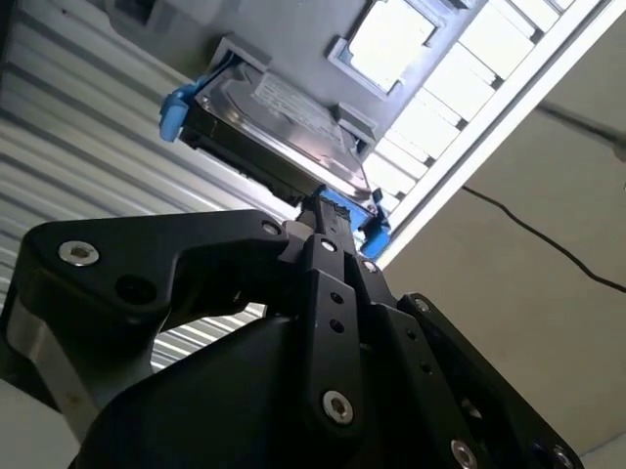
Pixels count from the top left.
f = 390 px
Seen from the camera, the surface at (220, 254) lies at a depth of four inches.
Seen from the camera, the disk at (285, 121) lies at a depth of eight inches.
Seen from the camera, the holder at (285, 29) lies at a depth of eleven inches.
